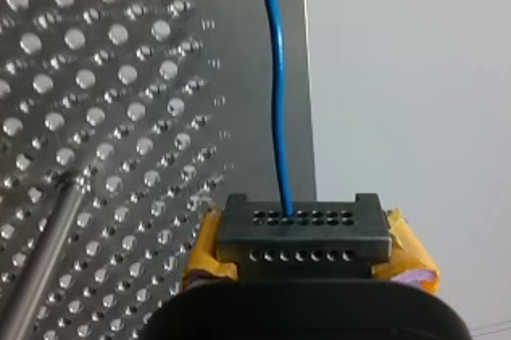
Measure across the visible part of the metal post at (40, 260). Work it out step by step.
Actual span ≈ 1.0 cm
Opposite edges: (31, 256), (54, 266)
Apparent span = sqrt((54 - 31)^2 + (266 - 256)^2) = 25 px
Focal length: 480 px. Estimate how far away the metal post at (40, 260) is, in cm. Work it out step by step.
Depth = focal length * actual span / apparent span = 480 * 1.0 / 25 = 19.2 cm
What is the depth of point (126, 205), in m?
0.273
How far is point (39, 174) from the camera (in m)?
0.256
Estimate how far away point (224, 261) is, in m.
0.116
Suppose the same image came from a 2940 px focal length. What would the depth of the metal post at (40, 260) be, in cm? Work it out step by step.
Depth = focal length * actual span / apparent span = 2940 * 1.0 / 25 = 117.6 cm
